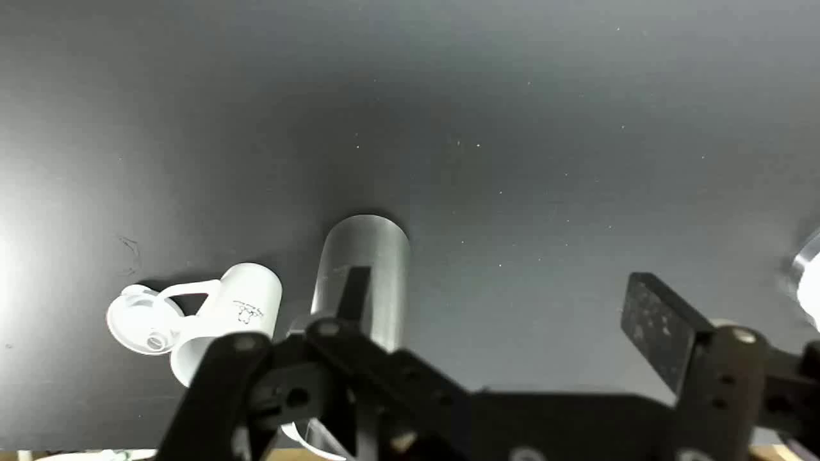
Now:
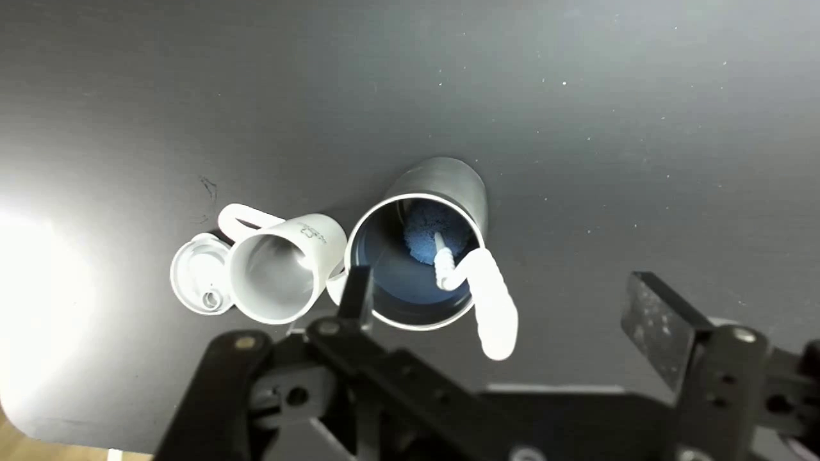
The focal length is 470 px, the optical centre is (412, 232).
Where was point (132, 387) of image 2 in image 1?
[92, 405]
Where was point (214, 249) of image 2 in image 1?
[145, 298]
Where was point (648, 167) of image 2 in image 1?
[552, 214]
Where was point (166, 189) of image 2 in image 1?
[83, 248]
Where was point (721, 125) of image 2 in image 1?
[615, 178]
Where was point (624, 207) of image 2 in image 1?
[531, 245]
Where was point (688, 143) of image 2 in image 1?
[587, 193]
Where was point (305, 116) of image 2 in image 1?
[221, 178]
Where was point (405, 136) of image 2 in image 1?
[327, 193]
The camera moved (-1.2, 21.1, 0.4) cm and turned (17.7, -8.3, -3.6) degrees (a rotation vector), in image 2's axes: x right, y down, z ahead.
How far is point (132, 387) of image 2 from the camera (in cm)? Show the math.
Same point in image 1: (92, 405)
Lens distortion: small
Corrected for the turn = (92, 405) rotated by (-17.7, 8.3, 3.6) degrees = (125, 549)
Disparity in y = 549 - 387 = 162 px
Pixels from centre = 549 - 232 = 317 px
Depth = (focal length * move down - pixels from centre * move ahead) / disparity = (470 * 21.1 - 317 * 0.4) / 162 = (9917 - 126.8) / 162 = 9790.2 / 162 = 60.4 cm
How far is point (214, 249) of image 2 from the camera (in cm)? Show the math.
Same point in image 1: (145, 298)
Lens distortion: small
Corrected for the turn = (145, 298) rotated by (-17.7, 8.3, 3.6) degrees = (202, 431)
Disparity in y = 431 - 249 = 182 px
Pixels from centre = 431 - 232 = 199 px
Depth = (focal length * move down - pixels from centre * move ahead) / disparity = (470 * 21.1 - 199 * 0.4) / 182 = (9917 - 79.6) / 182 = 9837.4 / 182 = 54.1 cm
